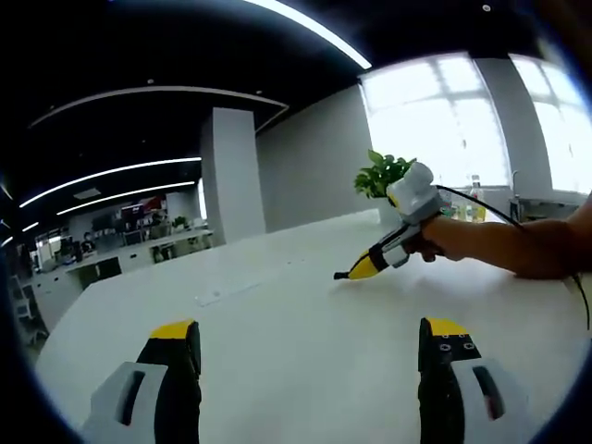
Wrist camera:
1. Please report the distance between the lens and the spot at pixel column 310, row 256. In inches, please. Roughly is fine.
21 inches
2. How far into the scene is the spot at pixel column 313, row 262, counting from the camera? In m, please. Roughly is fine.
0.47 metres
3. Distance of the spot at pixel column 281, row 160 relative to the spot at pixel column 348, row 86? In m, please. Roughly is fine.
1.71 metres
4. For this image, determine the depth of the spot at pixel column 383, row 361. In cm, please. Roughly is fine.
14 centimetres
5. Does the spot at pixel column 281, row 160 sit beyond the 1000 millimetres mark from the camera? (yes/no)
yes
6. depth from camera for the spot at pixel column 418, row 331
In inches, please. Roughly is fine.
7 inches
